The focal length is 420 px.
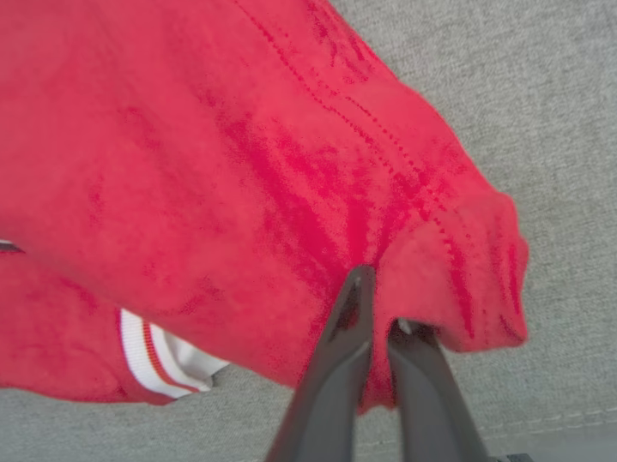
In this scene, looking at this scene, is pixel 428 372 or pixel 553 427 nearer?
pixel 428 372

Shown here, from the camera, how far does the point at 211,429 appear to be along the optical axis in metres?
0.167

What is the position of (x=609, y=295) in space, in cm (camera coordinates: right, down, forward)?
(9.7, 2.1, 12.3)

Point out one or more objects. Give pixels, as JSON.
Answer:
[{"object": "red jersey garment", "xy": [155, 145]}]

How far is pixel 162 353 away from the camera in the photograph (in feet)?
0.485

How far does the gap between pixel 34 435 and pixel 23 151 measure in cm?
13.3

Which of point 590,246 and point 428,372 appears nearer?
point 428,372

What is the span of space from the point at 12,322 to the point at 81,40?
10.4 cm

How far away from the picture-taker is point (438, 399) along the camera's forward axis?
0.211ft

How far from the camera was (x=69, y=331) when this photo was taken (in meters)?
0.160

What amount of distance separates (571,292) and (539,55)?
77 mm

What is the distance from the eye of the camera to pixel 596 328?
0.127m

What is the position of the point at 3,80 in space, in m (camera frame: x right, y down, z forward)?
(-0.096, -0.048, 0.143)

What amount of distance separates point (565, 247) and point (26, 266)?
0.623 ft

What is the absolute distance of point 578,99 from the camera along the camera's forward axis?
12.3 centimetres

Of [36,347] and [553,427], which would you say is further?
[36,347]

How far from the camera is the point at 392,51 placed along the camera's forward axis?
14.0cm

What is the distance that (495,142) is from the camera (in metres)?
0.130
